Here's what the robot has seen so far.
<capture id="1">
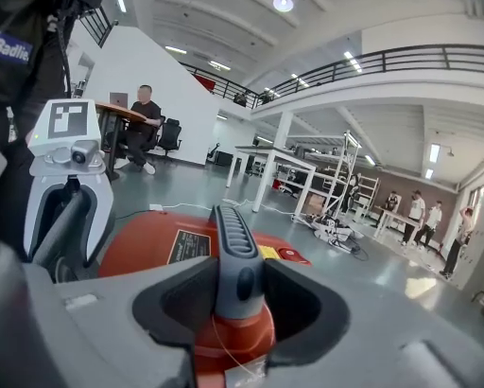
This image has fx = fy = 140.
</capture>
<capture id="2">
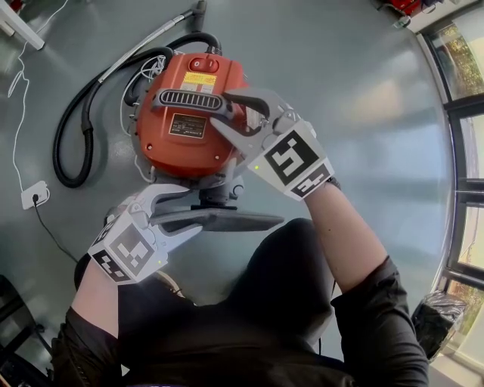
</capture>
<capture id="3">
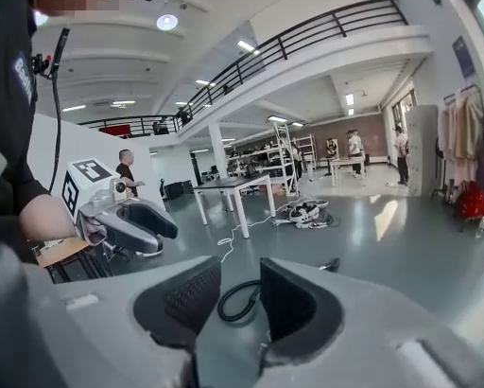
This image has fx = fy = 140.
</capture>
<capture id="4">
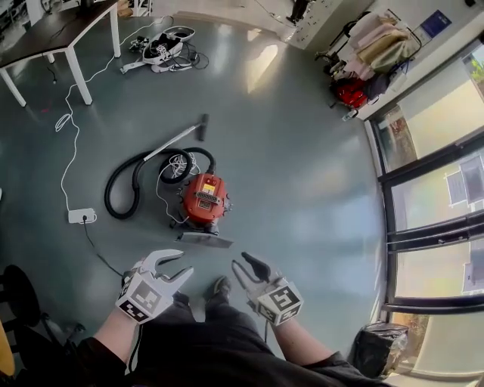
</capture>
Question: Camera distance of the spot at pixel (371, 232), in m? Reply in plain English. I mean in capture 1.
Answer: Somewhere near 2.99 metres.

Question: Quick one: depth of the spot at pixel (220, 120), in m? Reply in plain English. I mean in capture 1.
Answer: Estimated at 5.91 metres.

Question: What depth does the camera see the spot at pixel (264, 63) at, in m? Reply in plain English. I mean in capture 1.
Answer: That's 4.83 metres.

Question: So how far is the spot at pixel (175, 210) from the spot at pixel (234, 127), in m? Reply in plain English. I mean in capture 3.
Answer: The distance is about 3.46 metres.

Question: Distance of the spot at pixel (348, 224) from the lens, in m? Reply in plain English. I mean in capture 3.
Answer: The camera is 1.52 metres from the spot at pixel (348, 224).

